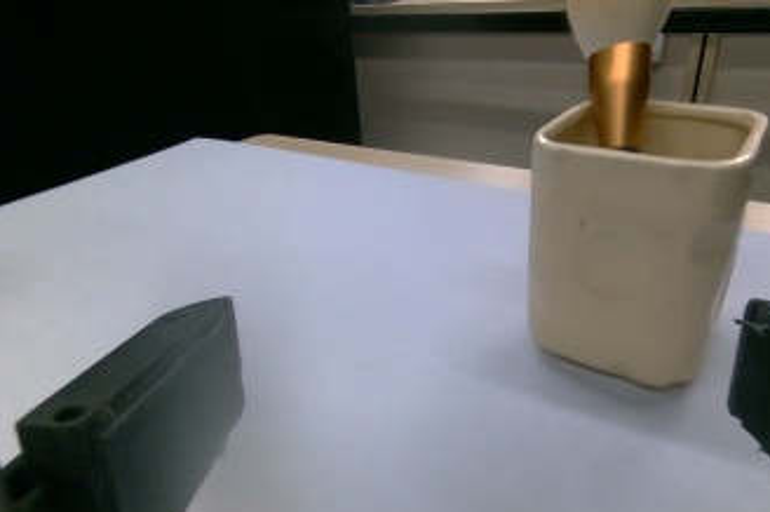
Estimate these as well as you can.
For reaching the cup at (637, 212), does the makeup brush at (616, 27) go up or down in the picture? Down.
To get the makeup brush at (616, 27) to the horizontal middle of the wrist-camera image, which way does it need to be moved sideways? Left.
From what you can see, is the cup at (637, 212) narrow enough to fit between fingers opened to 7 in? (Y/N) Y.
